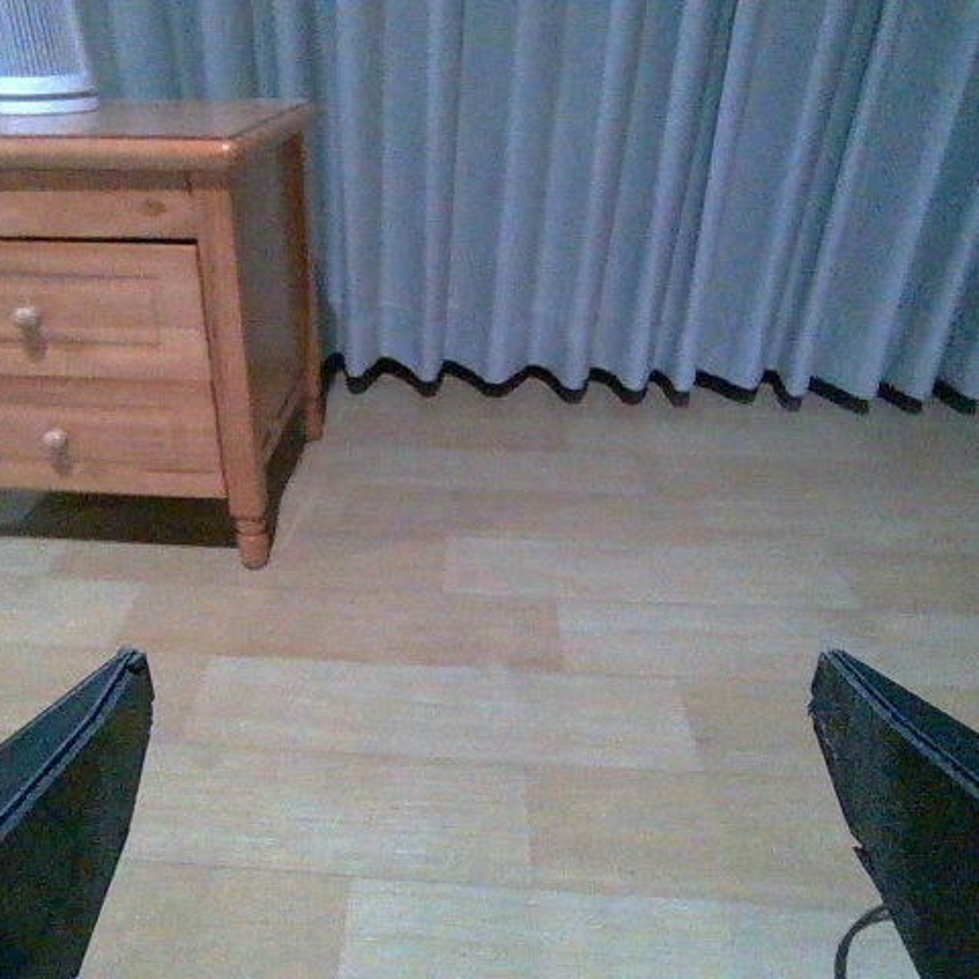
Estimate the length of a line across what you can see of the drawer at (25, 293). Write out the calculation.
True size ≈ 13.9 cm
Opposite edges: (23, 373), (27, 243)
Size in pixels = √((27 − 23)² + (373 − 243)²) = 130 px
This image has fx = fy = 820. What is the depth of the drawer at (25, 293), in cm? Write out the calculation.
Depth = focal length × true size ÷ size in pixels = 820 × 13.9 ÷ 130 = 87.7 cm
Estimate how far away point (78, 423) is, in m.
0.897
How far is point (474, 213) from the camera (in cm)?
125.5
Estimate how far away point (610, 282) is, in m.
1.293
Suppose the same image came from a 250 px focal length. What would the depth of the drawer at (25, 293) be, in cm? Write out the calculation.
Depth = focal length × true size ÷ size in pixels = 250 × 13.9 ÷ 130 = 26.7 cm
